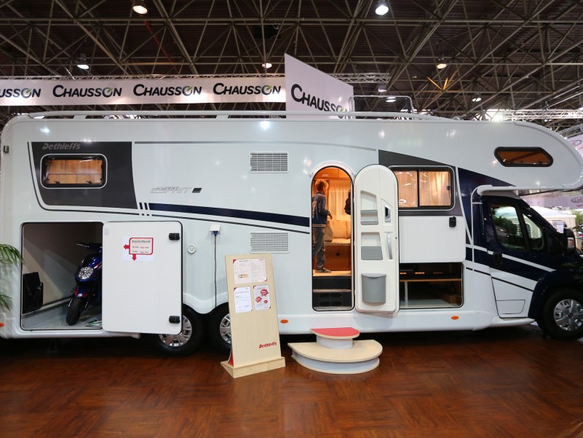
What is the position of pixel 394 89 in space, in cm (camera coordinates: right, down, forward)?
(377, -475, 1337)

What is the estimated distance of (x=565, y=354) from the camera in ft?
13.9

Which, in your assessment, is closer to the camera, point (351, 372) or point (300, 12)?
point (351, 372)

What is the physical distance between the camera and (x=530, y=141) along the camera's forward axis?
14.4 ft

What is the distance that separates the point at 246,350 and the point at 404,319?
183cm

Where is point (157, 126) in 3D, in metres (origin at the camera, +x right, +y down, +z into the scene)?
(-1.51, -1.04, 4.13)

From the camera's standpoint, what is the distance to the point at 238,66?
11.3 m

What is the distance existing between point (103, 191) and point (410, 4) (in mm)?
7954

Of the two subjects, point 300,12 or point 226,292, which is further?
point 300,12

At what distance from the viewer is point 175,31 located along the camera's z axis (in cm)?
845

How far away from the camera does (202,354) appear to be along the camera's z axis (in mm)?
4340

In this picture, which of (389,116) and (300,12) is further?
(300,12)

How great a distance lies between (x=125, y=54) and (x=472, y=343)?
34.9 ft

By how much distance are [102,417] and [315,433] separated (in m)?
1.79

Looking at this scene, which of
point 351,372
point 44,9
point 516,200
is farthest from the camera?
point 44,9

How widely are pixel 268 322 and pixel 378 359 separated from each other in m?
1.33

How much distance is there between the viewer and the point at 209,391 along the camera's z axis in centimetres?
348

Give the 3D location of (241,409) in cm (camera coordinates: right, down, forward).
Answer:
(-43, 165, 317)

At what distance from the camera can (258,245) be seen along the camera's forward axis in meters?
4.11

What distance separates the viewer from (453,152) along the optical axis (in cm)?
431

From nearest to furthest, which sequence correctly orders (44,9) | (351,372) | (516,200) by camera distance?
(351,372), (516,200), (44,9)

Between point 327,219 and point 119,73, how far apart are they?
9.55 meters

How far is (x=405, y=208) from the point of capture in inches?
167
